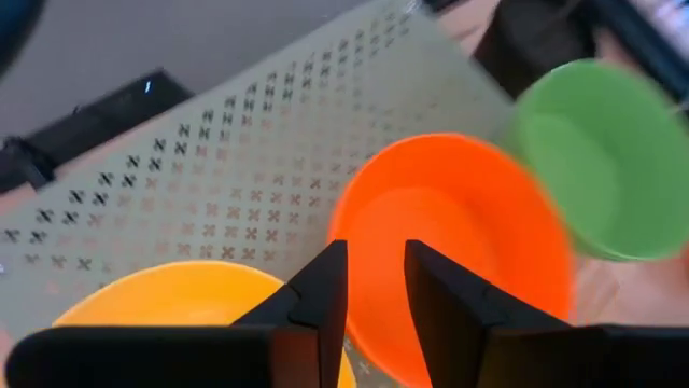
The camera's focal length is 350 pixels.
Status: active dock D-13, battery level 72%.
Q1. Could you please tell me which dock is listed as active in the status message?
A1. Dock D-13.

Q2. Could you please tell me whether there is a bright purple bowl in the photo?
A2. No, there is no bright purple bowl in view.

Q3. Camera-to-spot at (412, 213) range (m)?
A3. 0.193

Q4. I need to know: is the point located at (463, 237) nearer the camera than the spot at (589, 19) is?
A4. yes

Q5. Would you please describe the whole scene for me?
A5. Two black gripper fingers reach in from the bottom of the view, above a few brightly coloured round containers in yellow-orange, orange and green. Beneath them is a pale panel with rows of small cross-shaped marks, and some dark objects are partly visible around the edges. Parts of the picture are blurry.

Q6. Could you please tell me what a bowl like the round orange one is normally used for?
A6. A bowl like that is normally used for holding or serving food.

